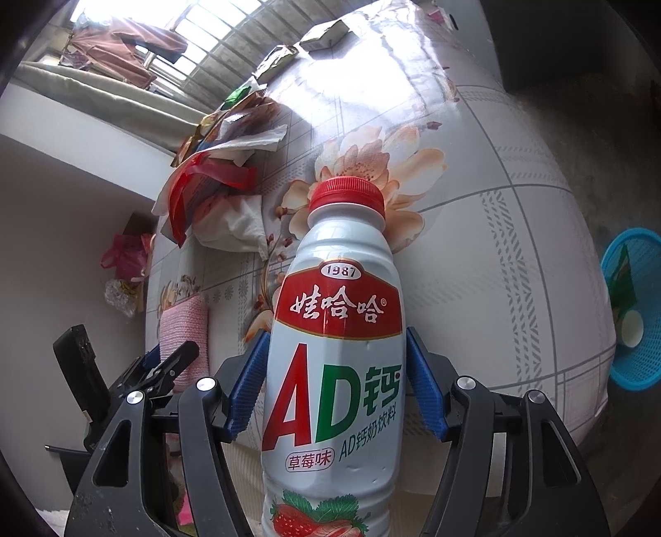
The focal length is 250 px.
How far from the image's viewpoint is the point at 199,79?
4.932 ft

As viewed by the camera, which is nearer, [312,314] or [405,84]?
[312,314]

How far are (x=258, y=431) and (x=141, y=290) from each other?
1.190m

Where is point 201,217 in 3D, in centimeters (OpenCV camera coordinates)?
(-13.6, -5.4, 22.6)

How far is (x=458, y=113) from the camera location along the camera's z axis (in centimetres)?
13.2

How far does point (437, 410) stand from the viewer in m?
0.067

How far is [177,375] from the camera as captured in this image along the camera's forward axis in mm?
181

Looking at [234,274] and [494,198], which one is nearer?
[494,198]

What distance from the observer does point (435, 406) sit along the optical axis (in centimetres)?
6.8

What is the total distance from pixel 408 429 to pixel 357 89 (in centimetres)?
27.3

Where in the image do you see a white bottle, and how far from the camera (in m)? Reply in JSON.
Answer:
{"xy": [334, 371], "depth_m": 0.076}

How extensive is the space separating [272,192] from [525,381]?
238mm

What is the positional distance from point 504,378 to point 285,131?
0.947 feet

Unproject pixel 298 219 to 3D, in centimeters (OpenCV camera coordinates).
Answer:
(-3.0, -4.0, 19.5)

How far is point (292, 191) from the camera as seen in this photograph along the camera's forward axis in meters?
0.210

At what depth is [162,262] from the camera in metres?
0.396

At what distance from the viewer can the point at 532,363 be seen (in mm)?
84
